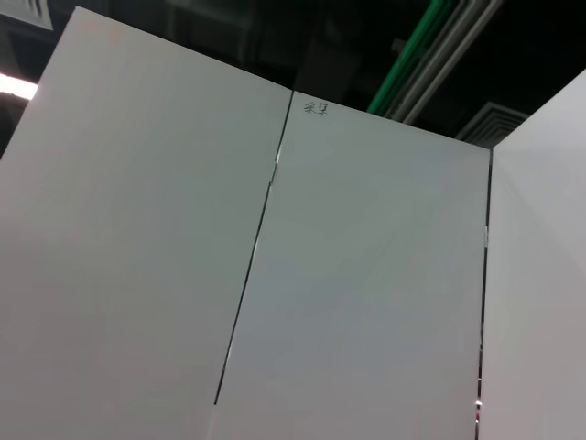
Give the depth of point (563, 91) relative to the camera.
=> Approximately 34.4 inches
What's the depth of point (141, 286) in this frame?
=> Approximately 31.2 inches
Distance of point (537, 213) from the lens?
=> Approximately 33.8 inches
